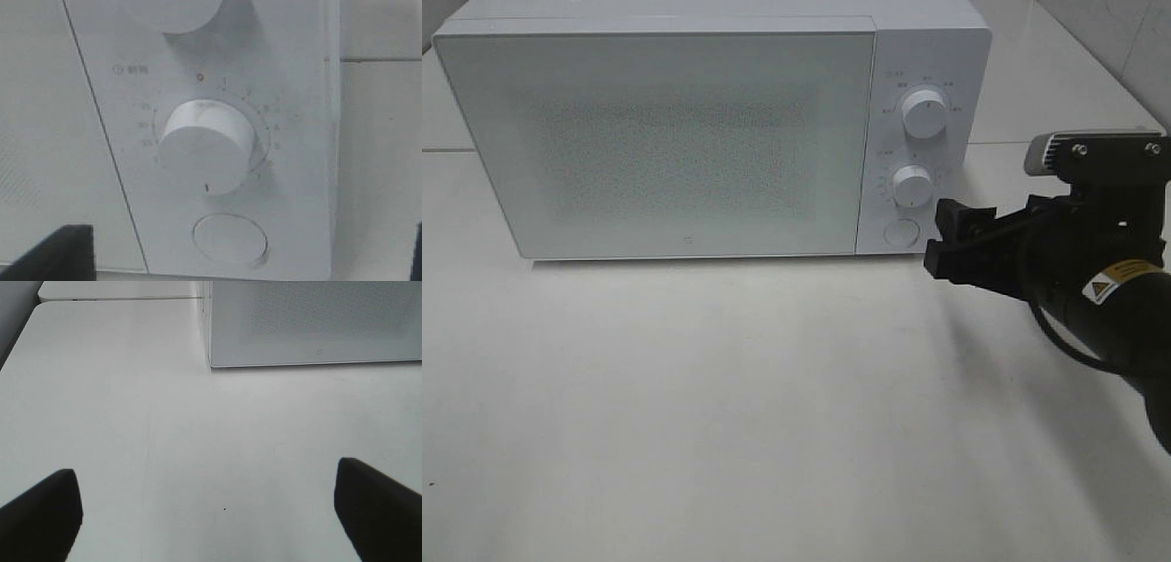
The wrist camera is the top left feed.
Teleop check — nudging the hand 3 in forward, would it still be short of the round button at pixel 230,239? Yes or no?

yes

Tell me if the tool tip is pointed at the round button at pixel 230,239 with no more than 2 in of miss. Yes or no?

no

